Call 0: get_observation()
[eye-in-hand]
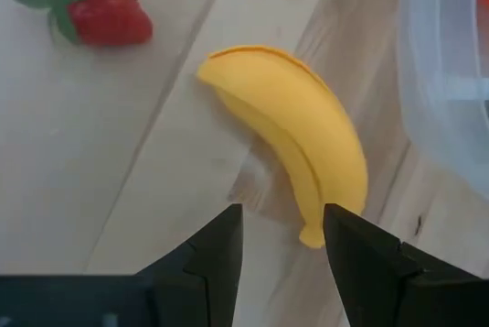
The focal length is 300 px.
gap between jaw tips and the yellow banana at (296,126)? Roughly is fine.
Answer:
3 cm in a straight line.
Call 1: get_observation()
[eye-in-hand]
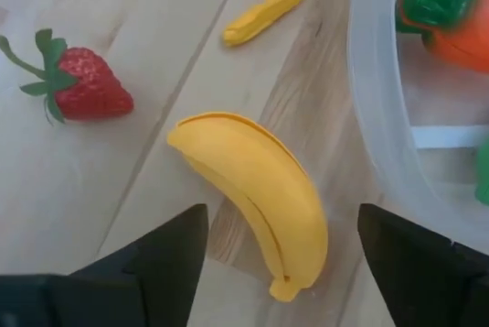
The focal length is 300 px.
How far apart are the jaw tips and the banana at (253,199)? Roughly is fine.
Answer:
About 2 cm from the banana at (253,199).
